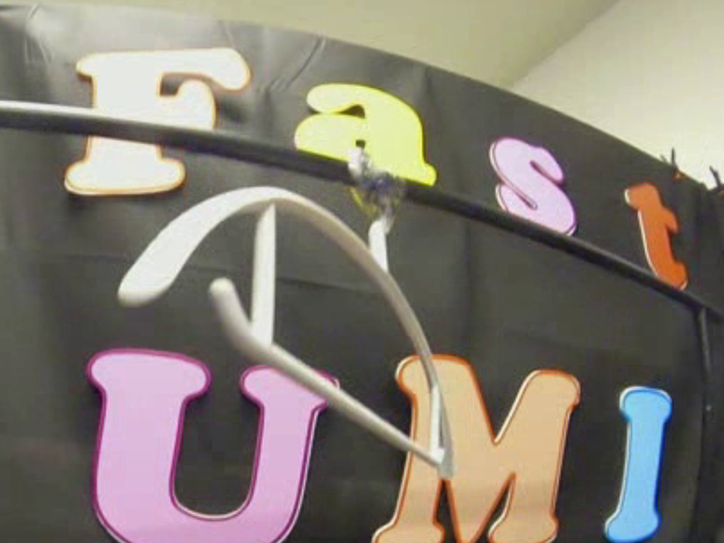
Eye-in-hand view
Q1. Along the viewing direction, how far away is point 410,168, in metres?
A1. Roughly 0.911 metres.

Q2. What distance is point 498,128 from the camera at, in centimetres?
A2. Estimated at 106.3 centimetres.

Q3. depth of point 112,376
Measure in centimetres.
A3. It's roughly 62.0 centimetres from the lens.

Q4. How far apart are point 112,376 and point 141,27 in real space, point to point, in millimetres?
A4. My estimate is 695 millimetres.

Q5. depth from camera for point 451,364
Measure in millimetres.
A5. About 768 millimetres from the camera.

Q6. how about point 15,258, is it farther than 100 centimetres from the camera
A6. No.

